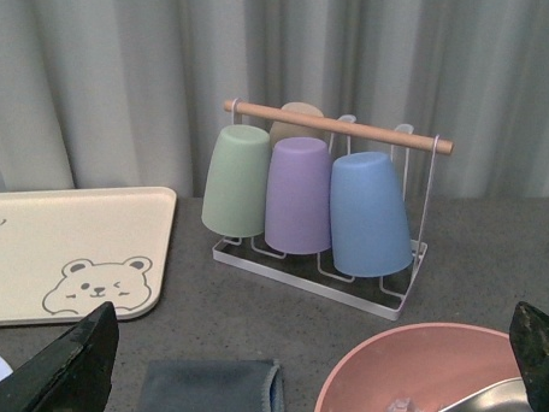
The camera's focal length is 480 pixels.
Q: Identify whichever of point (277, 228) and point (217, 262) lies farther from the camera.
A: Point (217, 262).
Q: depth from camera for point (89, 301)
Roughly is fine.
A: 21in.
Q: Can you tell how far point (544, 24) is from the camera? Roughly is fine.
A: 25in.
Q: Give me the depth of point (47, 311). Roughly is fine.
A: 20in.
